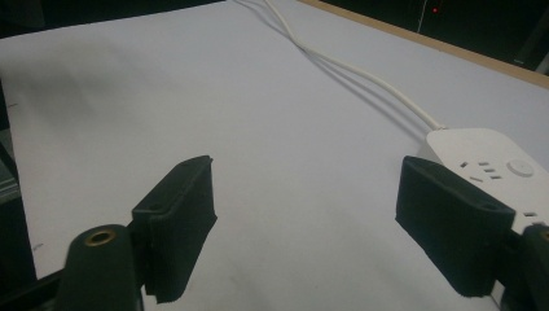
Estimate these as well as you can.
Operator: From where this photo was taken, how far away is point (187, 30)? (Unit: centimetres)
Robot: 45.2
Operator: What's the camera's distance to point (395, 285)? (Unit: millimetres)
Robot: 160
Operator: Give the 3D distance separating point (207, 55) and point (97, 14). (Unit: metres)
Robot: 0.265
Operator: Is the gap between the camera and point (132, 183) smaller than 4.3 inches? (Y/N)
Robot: N
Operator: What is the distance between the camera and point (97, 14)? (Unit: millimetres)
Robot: 488
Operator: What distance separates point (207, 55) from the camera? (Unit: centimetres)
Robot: 38.3
